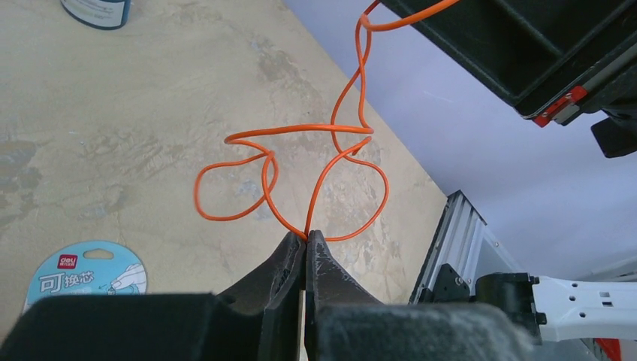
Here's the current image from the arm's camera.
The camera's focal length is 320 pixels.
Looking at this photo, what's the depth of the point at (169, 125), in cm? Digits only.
37.1
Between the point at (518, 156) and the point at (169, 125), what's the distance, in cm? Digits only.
58.0
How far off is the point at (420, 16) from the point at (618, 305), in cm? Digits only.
40.6
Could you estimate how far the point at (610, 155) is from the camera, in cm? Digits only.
20.6
